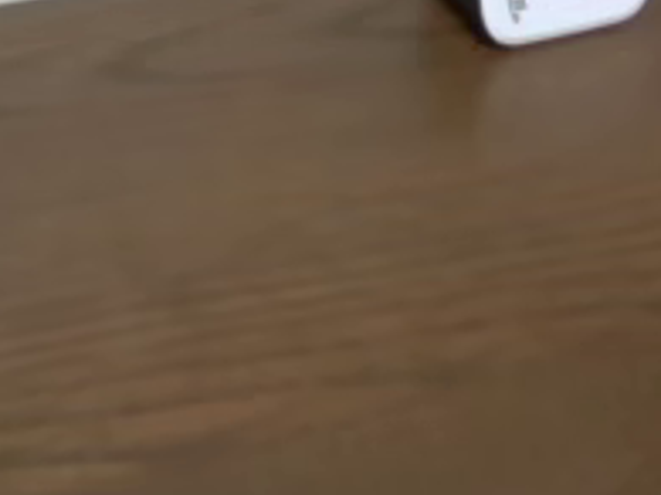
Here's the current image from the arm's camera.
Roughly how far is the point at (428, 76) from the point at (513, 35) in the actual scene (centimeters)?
Approximately 4.5 cm.
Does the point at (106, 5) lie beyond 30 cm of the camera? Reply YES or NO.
YES.
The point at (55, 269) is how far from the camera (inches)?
Approximately 16.0 in.
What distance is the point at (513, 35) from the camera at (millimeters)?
Approximately 500 mm.
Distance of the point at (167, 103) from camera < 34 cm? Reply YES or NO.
NO.
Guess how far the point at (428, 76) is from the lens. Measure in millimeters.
Approximately 494 mm.
